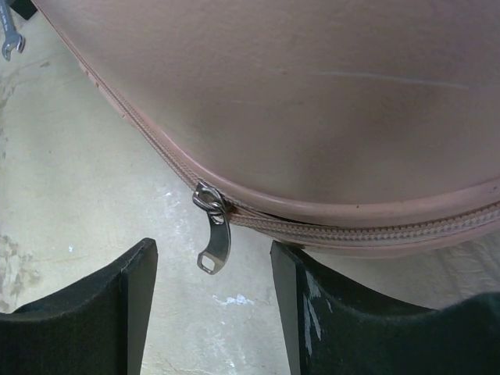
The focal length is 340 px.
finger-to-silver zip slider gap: 3.7 cm
